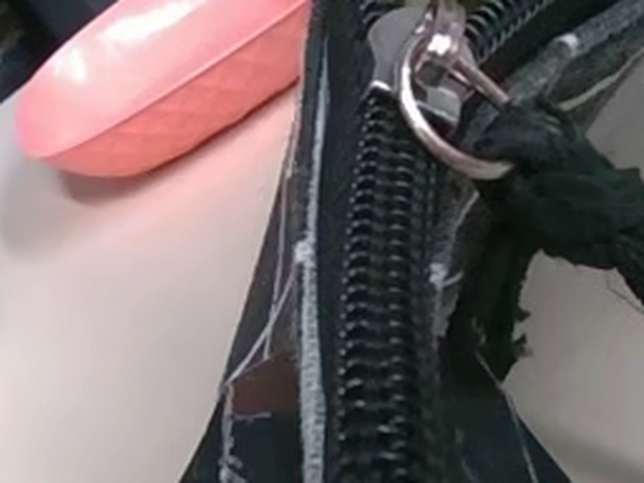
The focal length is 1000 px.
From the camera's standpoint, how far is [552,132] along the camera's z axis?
80 mm

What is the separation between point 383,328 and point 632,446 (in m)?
0.111

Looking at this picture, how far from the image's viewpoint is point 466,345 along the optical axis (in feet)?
0.264

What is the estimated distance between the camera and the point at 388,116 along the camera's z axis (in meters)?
0.078

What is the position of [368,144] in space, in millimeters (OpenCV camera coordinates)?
(3, -7, 77)

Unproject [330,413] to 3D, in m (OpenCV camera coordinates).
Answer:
(0.001, 0.011, 0.065)

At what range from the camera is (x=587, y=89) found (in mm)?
105

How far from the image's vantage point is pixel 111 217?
0.365m

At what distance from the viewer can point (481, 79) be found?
0.263ft

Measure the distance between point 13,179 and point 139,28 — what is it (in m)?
0.091

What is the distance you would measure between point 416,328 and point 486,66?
1.07 inches

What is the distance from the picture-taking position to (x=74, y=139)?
355 millimetres

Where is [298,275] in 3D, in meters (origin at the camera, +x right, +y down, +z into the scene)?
(-0.002, 0.003, 0.078)

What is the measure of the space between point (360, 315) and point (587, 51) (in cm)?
4.3

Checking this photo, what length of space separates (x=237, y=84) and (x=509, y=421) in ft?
0.957

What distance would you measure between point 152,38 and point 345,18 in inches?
14.06

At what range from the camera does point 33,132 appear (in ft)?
1.296

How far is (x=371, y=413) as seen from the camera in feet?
0.209
